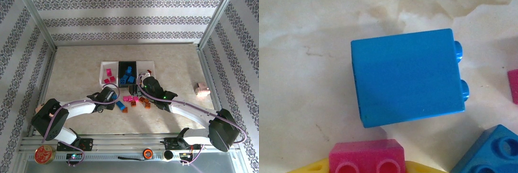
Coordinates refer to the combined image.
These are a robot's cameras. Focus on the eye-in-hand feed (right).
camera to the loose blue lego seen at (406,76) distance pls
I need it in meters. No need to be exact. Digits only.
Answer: 0.07
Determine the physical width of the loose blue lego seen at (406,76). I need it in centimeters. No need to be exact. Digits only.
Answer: 4
